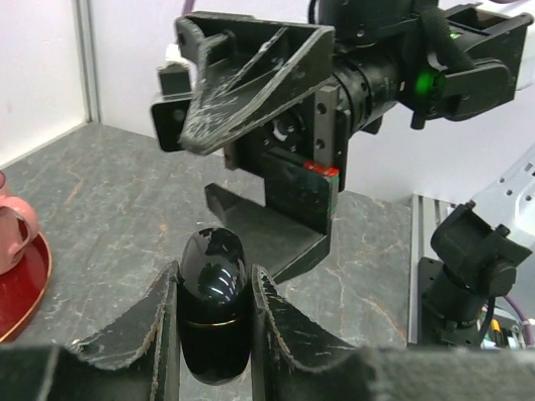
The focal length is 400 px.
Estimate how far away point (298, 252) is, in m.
0.224
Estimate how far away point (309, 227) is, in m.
0.240
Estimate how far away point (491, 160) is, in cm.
68.8
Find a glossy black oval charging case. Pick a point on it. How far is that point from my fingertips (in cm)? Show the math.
Where the fingertips would meet: at (219, 275), depth ≈ 14.9 cm
Glossy black oval charging case: at (210, 320), depth ≈ 11.6 cm
Ahead = object depth − fingertip depth = 11.6 − 14.9 = -3.3 cm
Right of the fingertips ≈ -0.2 cm
Down from the fingertips ≈ 0.9 cm
Straight-line distance = √(ahead² + right² + down²) = √((-3.3)² + (-0.2)² + 0.9²) = 3.4 cm
